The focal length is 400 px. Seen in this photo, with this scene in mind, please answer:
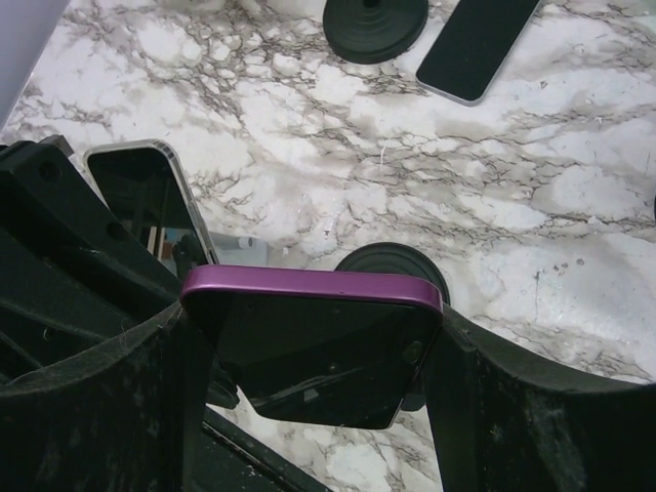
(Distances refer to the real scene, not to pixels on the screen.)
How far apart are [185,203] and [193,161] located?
0.643ft

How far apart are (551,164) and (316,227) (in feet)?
0.733

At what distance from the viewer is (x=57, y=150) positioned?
15.4 centimetres

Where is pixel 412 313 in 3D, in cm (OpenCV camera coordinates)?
(2.1, 1.6, 10.3)

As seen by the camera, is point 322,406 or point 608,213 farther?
point 608,213

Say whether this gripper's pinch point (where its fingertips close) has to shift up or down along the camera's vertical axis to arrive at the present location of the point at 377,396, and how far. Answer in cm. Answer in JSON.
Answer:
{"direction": "down", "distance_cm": 3.5}

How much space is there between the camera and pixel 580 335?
0.324 meters

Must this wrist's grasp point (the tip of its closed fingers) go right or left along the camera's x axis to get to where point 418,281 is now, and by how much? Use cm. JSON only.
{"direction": "right", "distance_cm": 2.8}

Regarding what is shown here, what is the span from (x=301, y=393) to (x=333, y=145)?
311mm

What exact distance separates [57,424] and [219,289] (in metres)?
0.044

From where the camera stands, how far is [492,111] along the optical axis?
0.376 metres

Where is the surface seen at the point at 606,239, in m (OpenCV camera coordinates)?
(0.229, -0.008, 0.331)

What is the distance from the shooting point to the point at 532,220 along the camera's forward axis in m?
0.349

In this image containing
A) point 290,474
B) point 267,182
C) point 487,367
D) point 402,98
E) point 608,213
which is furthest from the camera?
point 267,182

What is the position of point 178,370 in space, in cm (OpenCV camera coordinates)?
(-4.1, 3.3, 10.8)

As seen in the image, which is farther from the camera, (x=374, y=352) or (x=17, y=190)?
(x=17, y=190)

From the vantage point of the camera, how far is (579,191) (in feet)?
1.124

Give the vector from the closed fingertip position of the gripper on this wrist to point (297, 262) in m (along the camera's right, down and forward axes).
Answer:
(-0.028, -0.006, 0.255)

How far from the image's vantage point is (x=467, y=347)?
0.296 feet

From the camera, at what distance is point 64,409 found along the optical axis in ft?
0.206

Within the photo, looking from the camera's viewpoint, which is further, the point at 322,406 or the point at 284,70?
the point at 284,70

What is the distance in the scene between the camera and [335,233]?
0.398 m

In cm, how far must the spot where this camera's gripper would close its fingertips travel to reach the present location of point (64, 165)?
11.1

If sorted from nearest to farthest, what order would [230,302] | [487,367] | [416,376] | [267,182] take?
1. [487,367]
2. [230,302]
3. [416,376]
4. [267,182]

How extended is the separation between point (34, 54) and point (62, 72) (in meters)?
0.108

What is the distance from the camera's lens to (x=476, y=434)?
0.275 feet

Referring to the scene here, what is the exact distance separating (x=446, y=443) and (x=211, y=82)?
477mm
